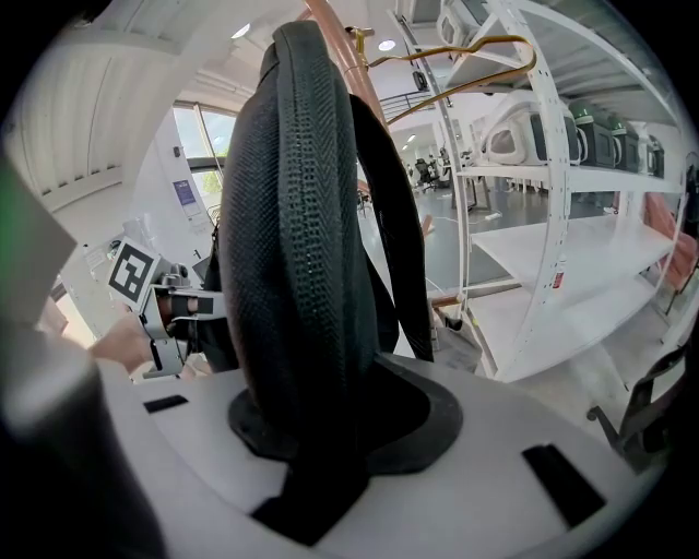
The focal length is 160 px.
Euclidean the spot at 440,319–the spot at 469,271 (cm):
82.1
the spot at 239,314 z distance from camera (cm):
5.4
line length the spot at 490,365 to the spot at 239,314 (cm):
110.3
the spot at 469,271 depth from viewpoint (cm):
90.2
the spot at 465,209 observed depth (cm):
72.1
